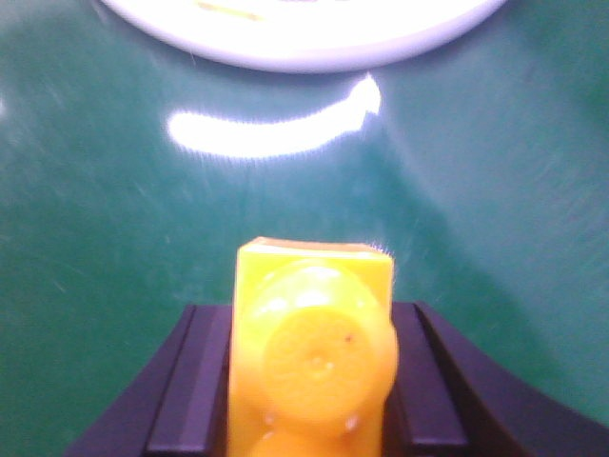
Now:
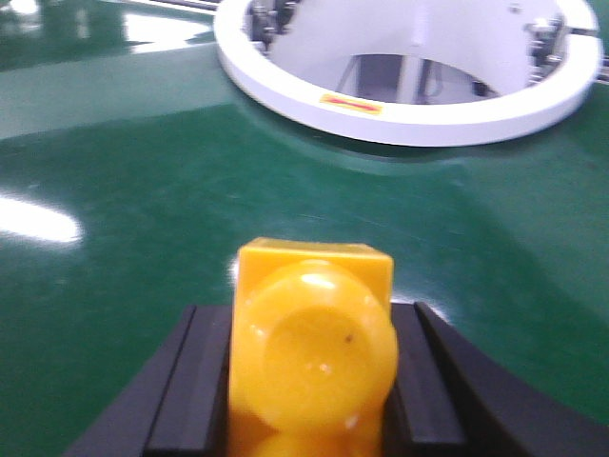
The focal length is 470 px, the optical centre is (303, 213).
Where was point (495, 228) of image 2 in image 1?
[408, 182]
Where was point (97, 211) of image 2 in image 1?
out of view
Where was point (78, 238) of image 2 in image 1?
out of view
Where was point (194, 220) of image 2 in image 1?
[45, 210]
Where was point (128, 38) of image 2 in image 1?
out of view
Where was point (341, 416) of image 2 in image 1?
moved
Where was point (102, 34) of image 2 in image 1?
out of view
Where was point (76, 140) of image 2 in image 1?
out of view
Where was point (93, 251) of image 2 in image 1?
out of view
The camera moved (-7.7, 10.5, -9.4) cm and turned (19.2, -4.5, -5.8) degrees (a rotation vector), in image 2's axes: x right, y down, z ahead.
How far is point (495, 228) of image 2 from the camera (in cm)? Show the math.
Match in image 1: (408, 182)
Lens distortion: small
Without the rotation = (408, 182) rotated by (-19.2, 4.5, 5.8) degrees = (447, 357)
Shift in y = 357 - 228 = 129 px
Pixels from centre = 357 - 213 = 144 px
Depth = (focal length * move down - pixels from centre * move ahead) / shift = (470 * 10.5 - 144 * (-9.4)) / 129 = (4935 - (-1353.6)) / 129 = 6288.6 / 129 = 48.7 cm
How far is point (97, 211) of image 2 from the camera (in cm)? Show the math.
Match in image 1: out of view, so can't triangulate
Depth by eye: about 50.1 cm
